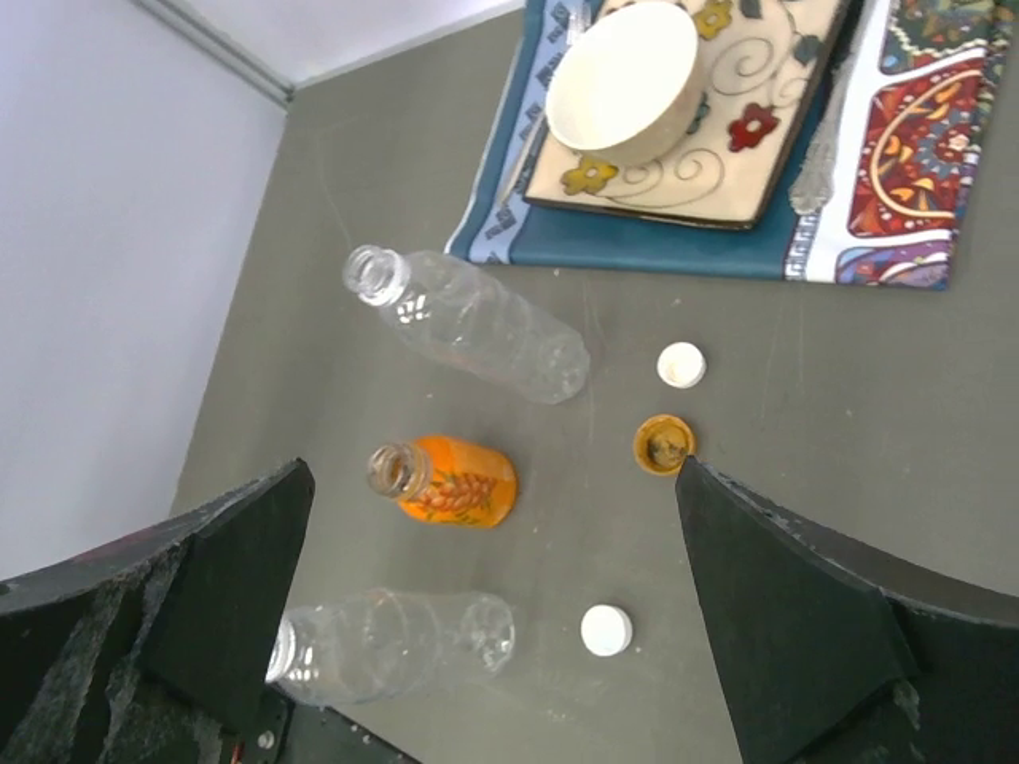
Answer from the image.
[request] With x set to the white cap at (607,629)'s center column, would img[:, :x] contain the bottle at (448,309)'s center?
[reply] yes
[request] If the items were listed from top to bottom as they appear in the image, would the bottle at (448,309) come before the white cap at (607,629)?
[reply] yes
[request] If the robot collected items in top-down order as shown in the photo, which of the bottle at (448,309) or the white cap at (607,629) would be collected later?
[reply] the white cap
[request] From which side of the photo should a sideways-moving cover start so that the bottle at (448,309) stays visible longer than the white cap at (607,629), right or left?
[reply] right
